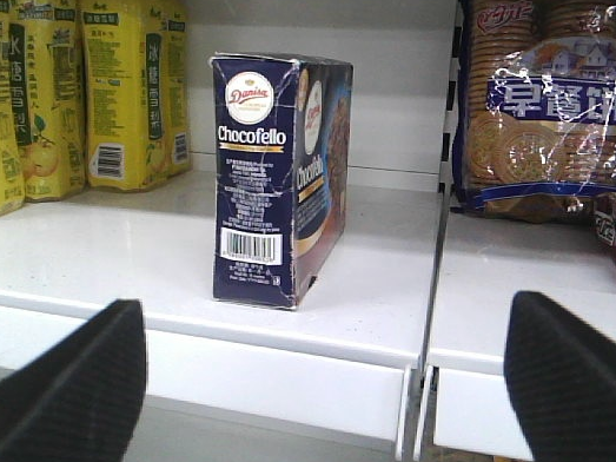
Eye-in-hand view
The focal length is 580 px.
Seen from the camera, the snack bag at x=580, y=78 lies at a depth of 44.2 cm.
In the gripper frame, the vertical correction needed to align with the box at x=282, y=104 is 1.6 cm up.
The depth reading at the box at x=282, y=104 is 26.2 cm.
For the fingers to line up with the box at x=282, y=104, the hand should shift 1.7 cm left.
